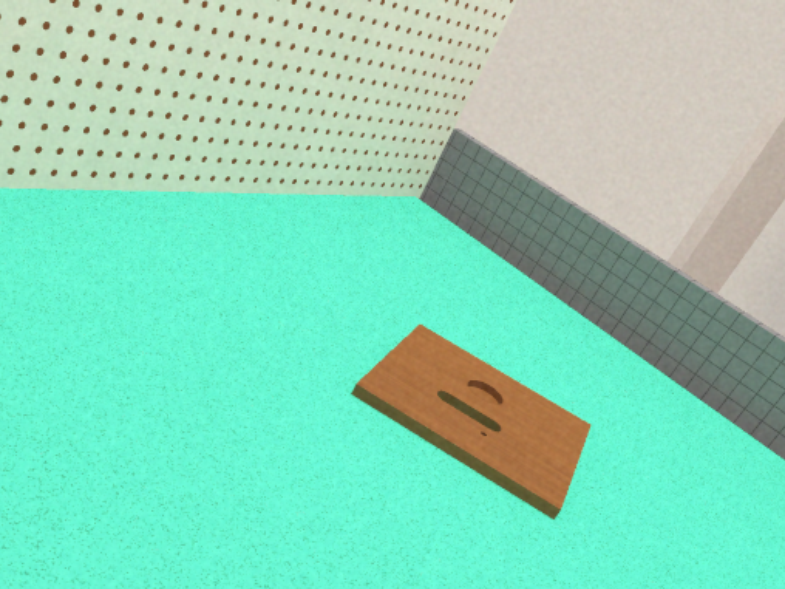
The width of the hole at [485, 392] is 3.8 centimeters.
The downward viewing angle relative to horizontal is 22°.
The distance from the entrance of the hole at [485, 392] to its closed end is 0.8 centimeters.
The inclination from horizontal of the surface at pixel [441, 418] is 0°.
